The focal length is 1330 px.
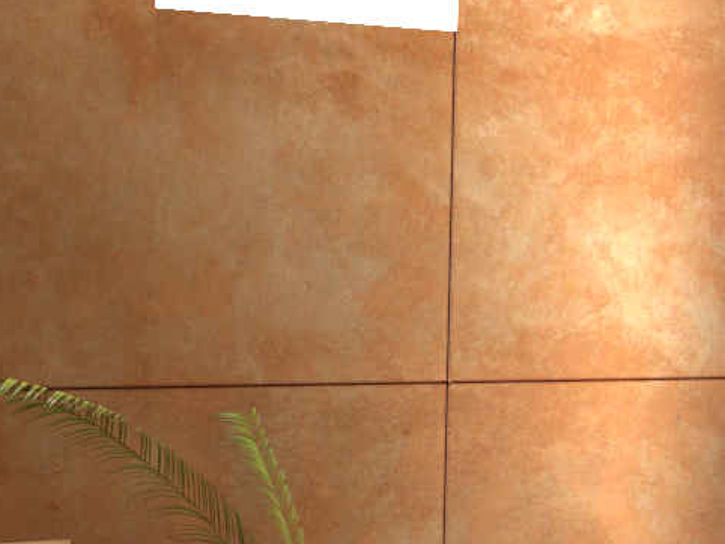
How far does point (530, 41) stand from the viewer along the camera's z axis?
9.05ft

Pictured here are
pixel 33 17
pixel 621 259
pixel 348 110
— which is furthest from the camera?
pixel 621 259

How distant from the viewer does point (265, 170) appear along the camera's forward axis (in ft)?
8.58

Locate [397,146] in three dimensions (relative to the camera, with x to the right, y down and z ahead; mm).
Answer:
(72, -251, 2686)

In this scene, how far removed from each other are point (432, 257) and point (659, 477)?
2.35 feet

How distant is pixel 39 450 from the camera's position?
2.52 meters

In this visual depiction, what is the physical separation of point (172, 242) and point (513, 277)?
0.70m

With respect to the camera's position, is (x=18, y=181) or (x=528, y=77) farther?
(x=528, y=77)

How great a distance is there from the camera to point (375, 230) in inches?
105

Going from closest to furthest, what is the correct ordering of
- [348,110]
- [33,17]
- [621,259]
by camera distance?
[33,17]
[348,110]
[621,259]

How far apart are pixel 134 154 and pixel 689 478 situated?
1376mm

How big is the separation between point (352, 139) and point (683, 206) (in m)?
0.75

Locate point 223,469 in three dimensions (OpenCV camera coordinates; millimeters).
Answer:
(-269, 385, 2610)

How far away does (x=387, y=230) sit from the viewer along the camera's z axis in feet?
8.81

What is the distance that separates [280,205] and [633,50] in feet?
2.74

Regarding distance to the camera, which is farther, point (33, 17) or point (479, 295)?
point (479, 295)

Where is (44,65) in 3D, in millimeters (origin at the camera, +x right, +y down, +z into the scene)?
(-578, -377, 2501)

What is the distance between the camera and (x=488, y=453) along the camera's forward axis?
2.76 metres

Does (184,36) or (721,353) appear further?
(721,353)

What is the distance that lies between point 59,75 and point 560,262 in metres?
1.07

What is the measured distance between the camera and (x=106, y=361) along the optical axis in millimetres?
2544

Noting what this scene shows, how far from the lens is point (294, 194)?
2.63 meters

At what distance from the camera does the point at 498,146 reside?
108 inches
